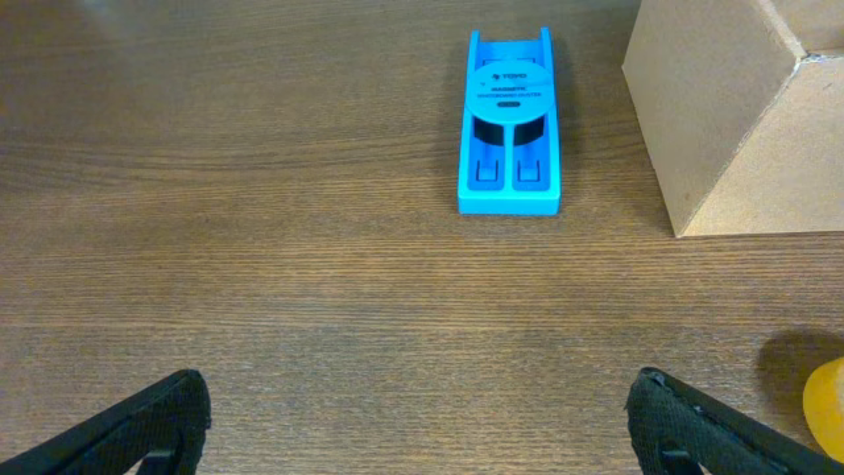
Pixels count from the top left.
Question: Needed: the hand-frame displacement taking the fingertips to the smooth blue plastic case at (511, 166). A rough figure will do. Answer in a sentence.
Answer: Shift 2 in to the right, 0 in up and 6 in forward.

